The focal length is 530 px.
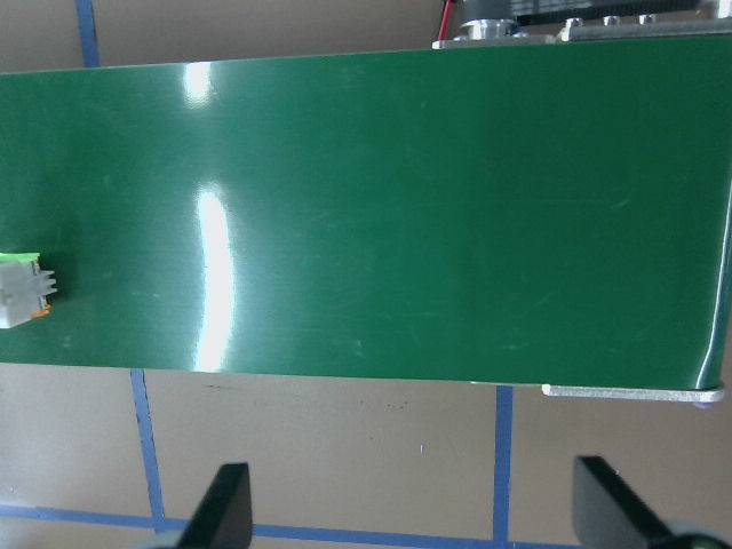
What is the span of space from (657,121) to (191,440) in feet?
1.111

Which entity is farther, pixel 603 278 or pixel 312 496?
pixel 312 496

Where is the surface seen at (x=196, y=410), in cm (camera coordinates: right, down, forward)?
(-12.0, 9.4, 36.4)

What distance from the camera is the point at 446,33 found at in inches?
11.09

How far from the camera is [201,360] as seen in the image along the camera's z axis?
10.65 inches

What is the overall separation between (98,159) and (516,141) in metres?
0.196

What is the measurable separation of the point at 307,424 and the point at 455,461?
10.1 centimetres

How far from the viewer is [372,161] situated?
237 millimetres

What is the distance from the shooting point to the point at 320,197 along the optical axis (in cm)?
24.4

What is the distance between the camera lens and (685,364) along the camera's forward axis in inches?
9.31

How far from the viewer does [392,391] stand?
33.9 centimetres

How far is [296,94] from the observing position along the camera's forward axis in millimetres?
235

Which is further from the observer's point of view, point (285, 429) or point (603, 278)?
point (285, 429)

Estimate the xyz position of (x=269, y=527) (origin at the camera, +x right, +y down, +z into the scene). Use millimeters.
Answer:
(-72, 182, 378)

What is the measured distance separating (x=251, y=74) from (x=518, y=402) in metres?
0.241

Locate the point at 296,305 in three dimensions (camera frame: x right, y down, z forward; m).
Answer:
(-0.036, 0.016, 0.257)

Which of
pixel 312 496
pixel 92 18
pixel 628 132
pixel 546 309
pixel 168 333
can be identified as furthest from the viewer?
pixel 312 496

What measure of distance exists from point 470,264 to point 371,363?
0.067m

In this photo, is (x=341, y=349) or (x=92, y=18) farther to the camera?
(x=92, y=18)

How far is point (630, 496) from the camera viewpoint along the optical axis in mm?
122

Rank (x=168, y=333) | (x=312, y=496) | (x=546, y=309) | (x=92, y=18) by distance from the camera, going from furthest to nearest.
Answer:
(x=312, y=496), (x=92, y=18), (x=168, y=333), (x=546, y=309)

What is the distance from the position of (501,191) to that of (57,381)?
333mm

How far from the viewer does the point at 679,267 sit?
229 millimetres
